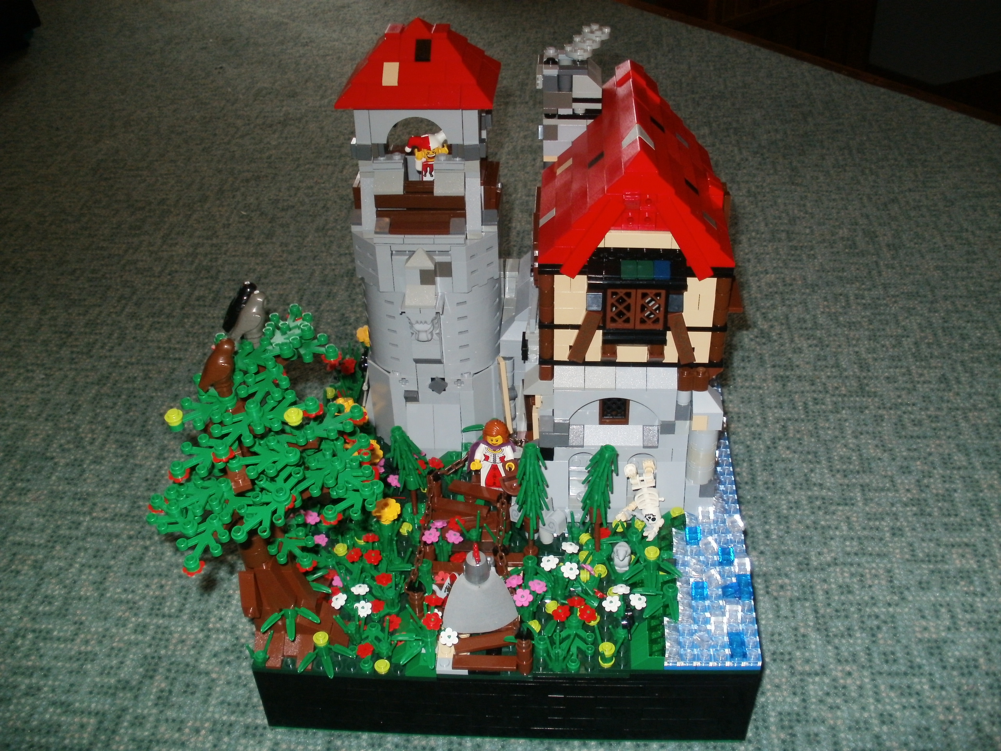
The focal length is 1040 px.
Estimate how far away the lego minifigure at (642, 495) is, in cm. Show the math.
Edge pixels: (648, 457), (651, 540)
Physical size ≈ 4.6 cm
Size in pixels = √((651 - 648)² + (540 - 457)²) = 83 px
Depth = focal length × physical size / size in pixels = 1040 × 4.6 / 83 = 57.6 cm
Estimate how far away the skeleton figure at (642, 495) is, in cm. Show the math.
Edge pixels: (648, 457), (650, 540)
Physical size ≈ 4.6 cm
Size in pixels = √((650 - 648)² + (540 - 457)²) = 83 px
Depth = focal length × physical size / size in pixels = 1040 × 4.6 / 83 = 57.6 cm
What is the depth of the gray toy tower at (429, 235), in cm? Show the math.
Edge pixels: (421, 18), (427, 454)
Physical size ≈ 25.2 cm
Size in pixels = √((427 - 421)² + (454 - 18)²) = 436 px
Depth = focal length × physical size / size in pixels = 1040 × 25.2 / 436 = 60.1 cm
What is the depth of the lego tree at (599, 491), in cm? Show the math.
Edge pixels: (615, 448), (595, 548)
Physical size ≈ 5.4 cm
Size in pixels = √((615 - 595)² + (548 - 448)²) = 102 px
Depth = focal length × physical size / size in pixels = 1040 × 5.4 / 102 = 55.1 cm
